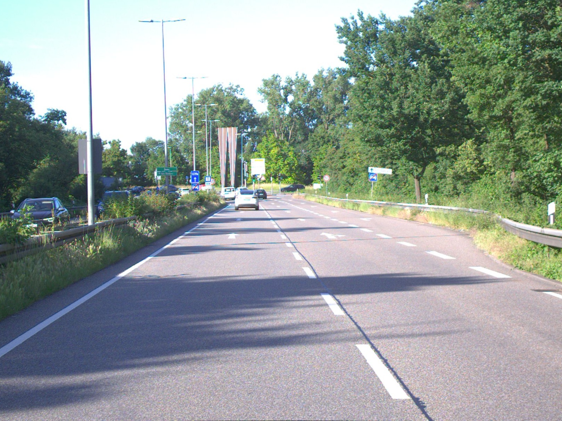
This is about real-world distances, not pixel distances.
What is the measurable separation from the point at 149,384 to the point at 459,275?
12.7m

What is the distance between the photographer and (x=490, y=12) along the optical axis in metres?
36.8

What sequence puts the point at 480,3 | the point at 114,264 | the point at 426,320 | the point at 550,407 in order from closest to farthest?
the point at 550,407 → the point at 426,320 → the point at 114,264 → the point at 480,3

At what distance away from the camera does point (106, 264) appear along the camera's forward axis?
23521mm

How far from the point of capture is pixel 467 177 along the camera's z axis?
6870 cm

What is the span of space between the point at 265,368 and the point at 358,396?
157 centimetres

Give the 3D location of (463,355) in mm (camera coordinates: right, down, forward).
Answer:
(1661, 1319, 10982)

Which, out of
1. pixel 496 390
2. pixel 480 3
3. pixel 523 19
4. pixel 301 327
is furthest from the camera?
pixel 480 3

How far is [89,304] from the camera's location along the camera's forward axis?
1577 centimetres

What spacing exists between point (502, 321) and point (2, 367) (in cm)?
605

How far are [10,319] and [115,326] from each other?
1503 mm

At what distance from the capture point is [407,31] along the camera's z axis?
66205mm

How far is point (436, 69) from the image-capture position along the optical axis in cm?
6496

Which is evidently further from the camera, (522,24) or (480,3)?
(480,3)

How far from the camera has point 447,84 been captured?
65.3 metres

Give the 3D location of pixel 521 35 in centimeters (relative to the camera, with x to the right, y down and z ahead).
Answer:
(709, -514, 3553)

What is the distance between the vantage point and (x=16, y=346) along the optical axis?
38.2 ft

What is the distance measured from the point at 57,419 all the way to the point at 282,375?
7.82 feet

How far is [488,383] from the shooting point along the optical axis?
9447 millimetres

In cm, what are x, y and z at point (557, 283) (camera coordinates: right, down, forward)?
(441, 116, 1923)

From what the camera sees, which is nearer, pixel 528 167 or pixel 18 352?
pixel 18 352

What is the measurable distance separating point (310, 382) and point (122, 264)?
15544 millimetres

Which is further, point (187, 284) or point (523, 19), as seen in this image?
point (523, 19)
